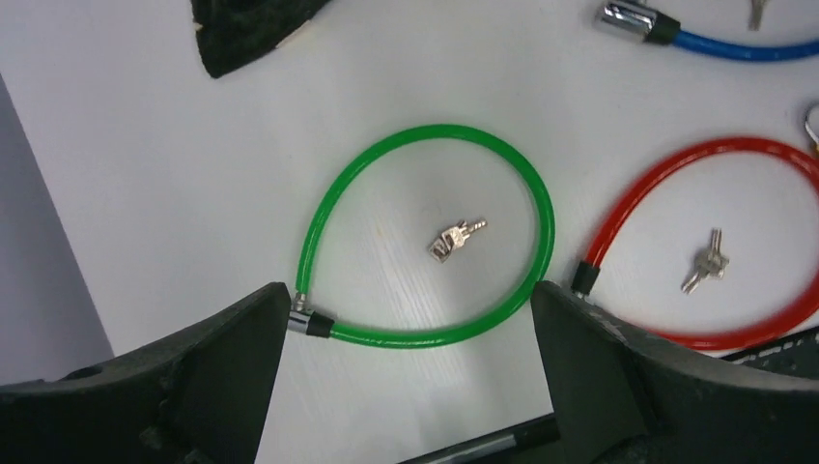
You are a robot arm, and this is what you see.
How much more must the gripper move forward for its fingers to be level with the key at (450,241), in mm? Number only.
141
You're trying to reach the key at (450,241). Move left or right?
right
